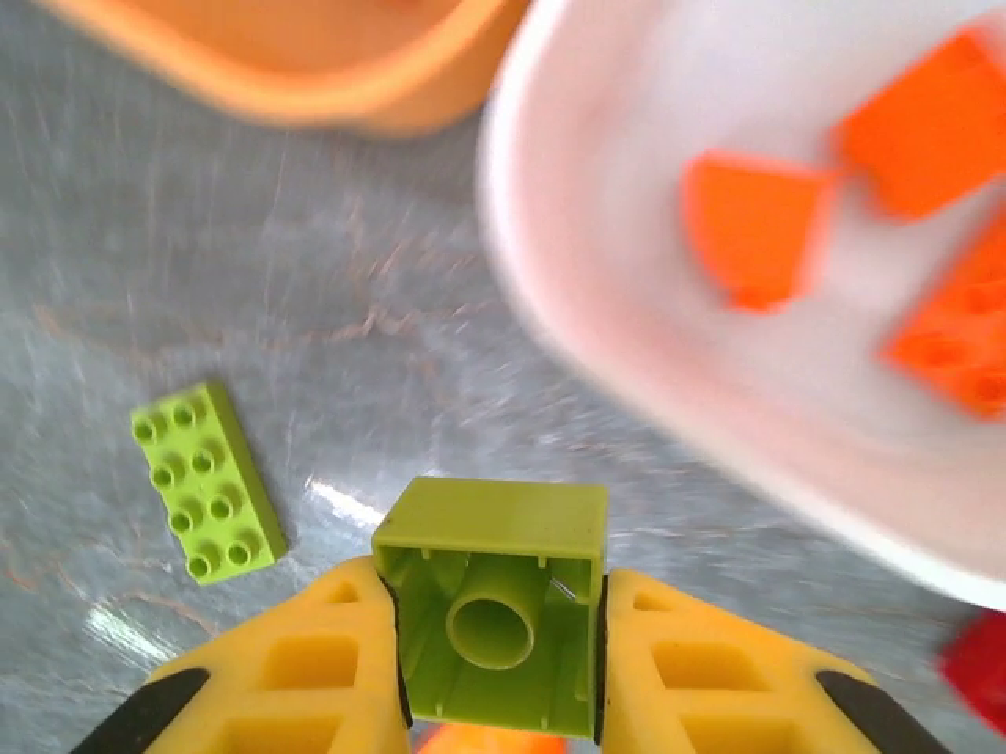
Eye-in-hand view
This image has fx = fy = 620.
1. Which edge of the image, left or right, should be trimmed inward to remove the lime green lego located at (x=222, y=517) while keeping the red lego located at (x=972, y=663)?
left
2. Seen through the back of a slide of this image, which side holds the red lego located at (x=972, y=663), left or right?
left
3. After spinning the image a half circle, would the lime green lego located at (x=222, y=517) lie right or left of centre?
right
